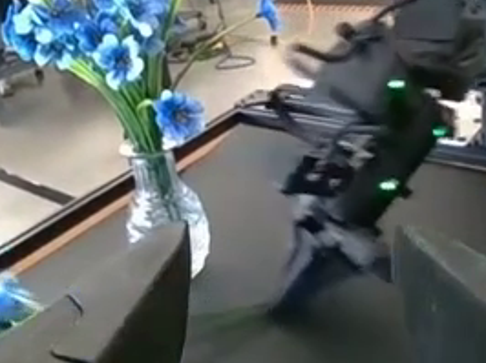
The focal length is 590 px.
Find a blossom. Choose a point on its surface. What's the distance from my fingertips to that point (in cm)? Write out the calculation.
Where the fingertips would meet: pixel (300, 252), depth: about 11.0 cm
Blossom: pixel (117, 53), depth: about 36.8 cm
Ahead = object depth - fingertip depth = 36.8 - 11.0 = 25.8 cm
Right of the fingertips: about -8.9 cm
Down from the fingertips: about -7.9 cm
Total distance = sqrt(ahead^2 + right^2 + down^2) = sqrt(25.8^2 + (-8.9)^2 + (-7.9)^2) = 28.4 cm
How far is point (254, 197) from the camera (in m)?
0.67
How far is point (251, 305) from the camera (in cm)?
50.5
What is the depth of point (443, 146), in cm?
68.2
